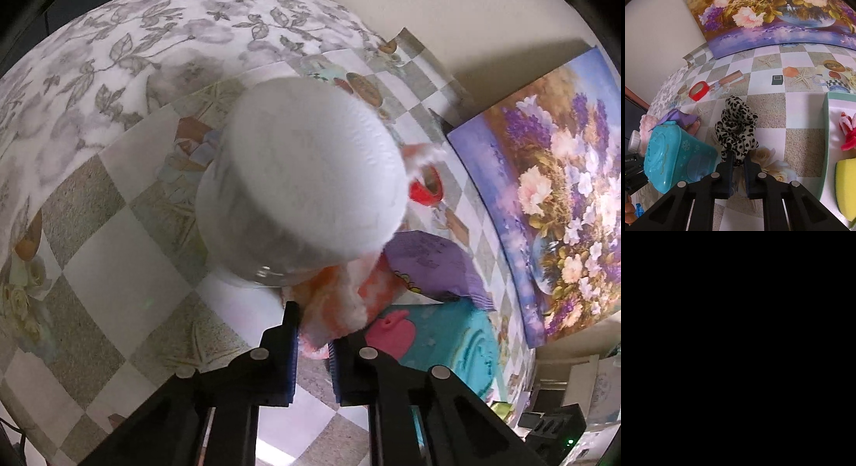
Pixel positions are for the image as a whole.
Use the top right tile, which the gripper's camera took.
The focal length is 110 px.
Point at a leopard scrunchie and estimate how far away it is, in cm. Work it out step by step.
Location: (737, 131)
Opposite edges: (735, 95), (737, 166)
Apparent size = sqrt((737 - 735)^2 + (166 - 95)^2) = 71 px
Real size ≈ 8.3 cm
Depth = focal length * real size / apparent size = 110 * 8.3 / 71 = 12.9 cm
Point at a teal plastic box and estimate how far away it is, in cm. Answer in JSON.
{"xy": [672, 156], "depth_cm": 9.0}
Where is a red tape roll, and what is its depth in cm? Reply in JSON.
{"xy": [699, 90], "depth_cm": 24.4}
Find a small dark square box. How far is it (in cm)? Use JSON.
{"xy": [777, 80], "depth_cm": 17.2}
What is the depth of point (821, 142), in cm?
10.5
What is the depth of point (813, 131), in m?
0.115
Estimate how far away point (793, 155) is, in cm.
11.7
